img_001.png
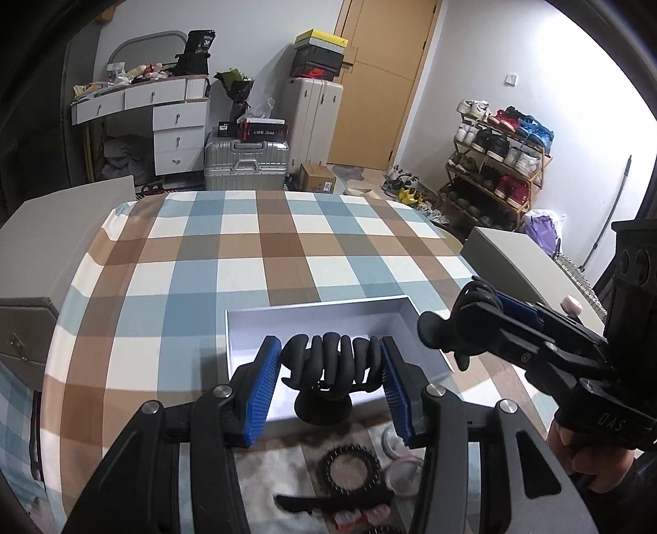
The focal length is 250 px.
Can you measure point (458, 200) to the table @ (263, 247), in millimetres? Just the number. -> 1556
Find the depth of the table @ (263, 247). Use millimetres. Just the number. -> 369
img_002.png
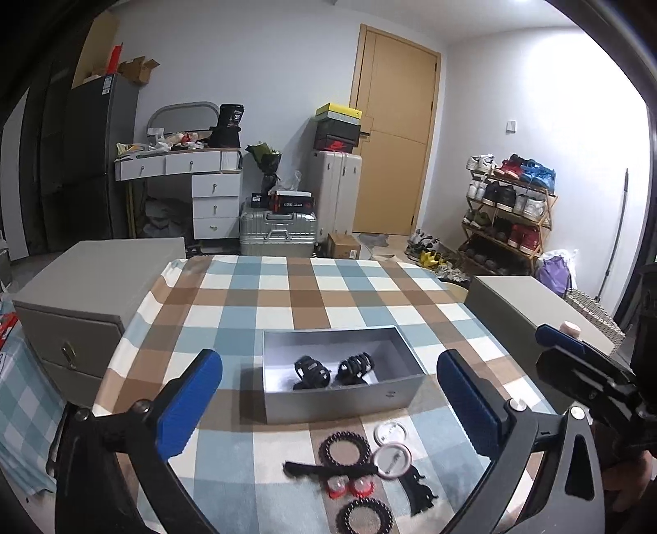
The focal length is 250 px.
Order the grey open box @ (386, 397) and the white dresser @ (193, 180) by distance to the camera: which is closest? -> grey open box
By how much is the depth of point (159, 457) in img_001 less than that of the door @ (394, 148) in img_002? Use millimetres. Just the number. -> 2070
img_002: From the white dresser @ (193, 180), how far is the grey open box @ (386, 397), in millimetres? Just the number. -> 1686
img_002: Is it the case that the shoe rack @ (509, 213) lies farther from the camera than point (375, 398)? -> Yes
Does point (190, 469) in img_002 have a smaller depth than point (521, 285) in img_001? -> Yes
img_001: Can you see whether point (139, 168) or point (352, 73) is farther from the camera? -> point (352, 73)
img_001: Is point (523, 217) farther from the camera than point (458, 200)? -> No
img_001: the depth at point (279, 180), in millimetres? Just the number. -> 1356
